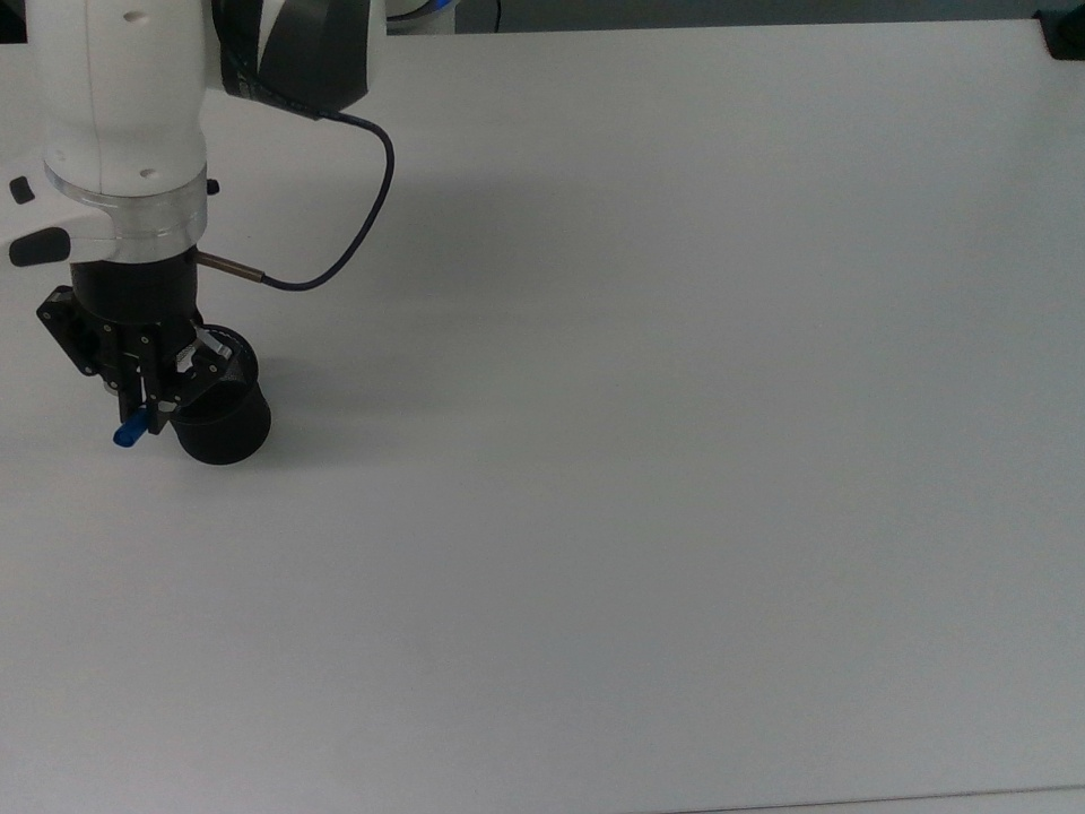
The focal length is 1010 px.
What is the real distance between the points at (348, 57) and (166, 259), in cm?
16.0
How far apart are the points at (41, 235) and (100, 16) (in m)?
0.130
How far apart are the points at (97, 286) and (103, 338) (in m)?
0.065
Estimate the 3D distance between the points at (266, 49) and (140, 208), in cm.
11.3
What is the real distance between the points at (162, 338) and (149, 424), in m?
0.093
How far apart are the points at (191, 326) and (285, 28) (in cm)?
20.3
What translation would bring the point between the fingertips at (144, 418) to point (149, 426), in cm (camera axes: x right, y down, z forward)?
0.8, 0.6, -1.3
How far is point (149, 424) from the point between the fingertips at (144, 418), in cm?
1.8
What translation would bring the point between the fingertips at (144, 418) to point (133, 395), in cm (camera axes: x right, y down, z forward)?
-0.3, -1.7, -1.3
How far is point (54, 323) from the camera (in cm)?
67.0
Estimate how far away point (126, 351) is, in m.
0.673
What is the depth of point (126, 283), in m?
0.594
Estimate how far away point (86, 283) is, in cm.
60.1
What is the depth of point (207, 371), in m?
0.664
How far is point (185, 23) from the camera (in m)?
0.495
